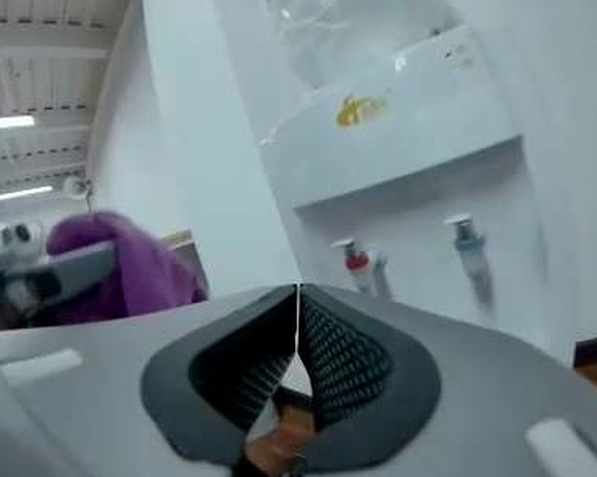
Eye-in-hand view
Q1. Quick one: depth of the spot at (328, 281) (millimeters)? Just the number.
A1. 312

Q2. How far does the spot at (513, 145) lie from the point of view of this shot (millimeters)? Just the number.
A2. 150

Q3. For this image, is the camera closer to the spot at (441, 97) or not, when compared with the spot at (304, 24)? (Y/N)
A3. Y

